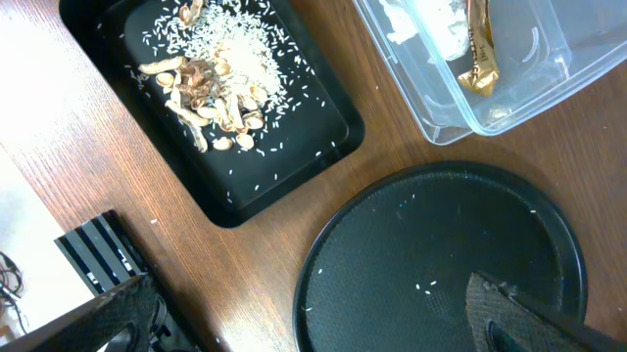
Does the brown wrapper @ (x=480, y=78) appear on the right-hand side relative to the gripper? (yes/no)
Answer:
Yes.
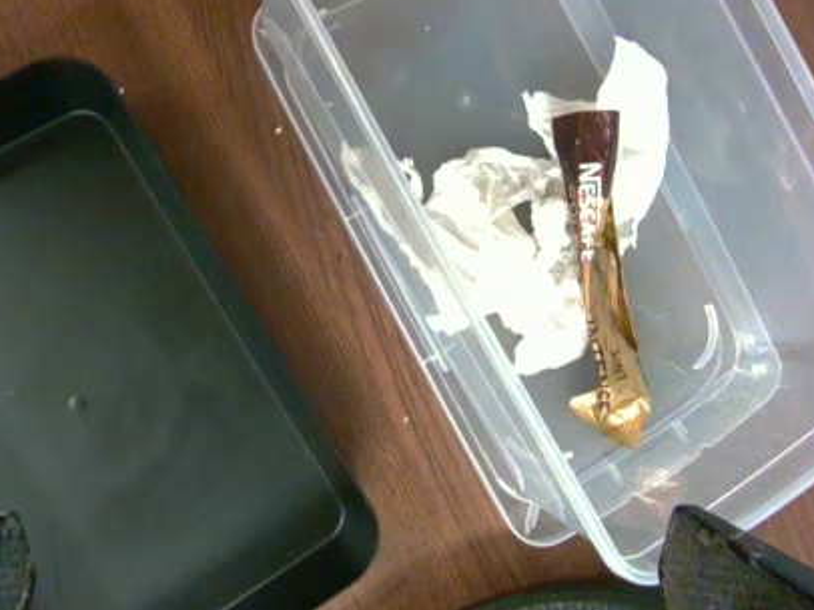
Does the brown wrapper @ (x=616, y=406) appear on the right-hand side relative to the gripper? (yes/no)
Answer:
Yes.
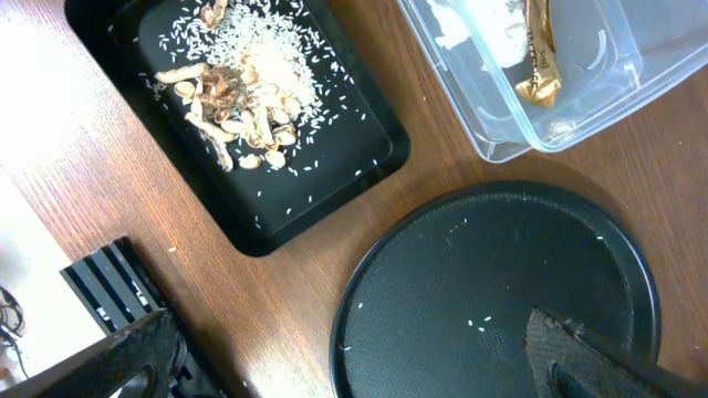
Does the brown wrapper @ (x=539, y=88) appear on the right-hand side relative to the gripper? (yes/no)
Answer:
Yes.
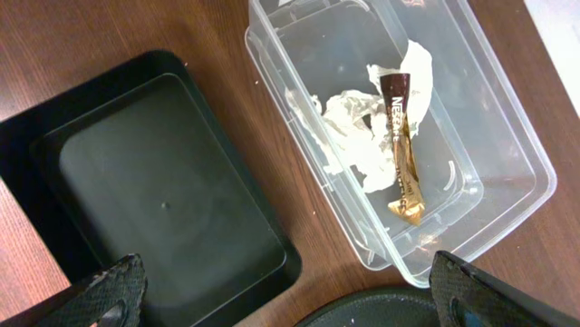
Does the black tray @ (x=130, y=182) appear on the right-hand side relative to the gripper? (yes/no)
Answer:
No.
